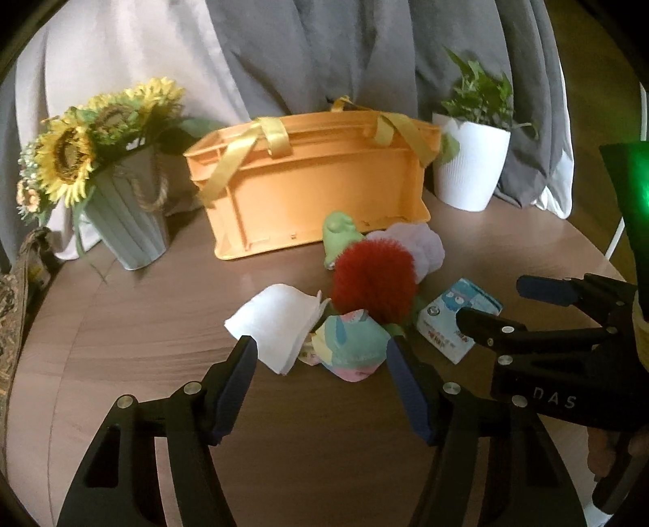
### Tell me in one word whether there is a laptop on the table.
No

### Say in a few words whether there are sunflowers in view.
Yes, on the left.

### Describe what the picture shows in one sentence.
Black gripper jaws reach over a wooden table holding an orange crate with yellow ribbons, a pile of small soft items, a small blue and white pack, a bucket of sunflowers and a potted plant.

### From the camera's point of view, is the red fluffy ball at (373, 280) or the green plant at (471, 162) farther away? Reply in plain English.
The green plant is the farther one.

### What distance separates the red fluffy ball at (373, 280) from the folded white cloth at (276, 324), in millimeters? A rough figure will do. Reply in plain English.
About 95 mm apart.

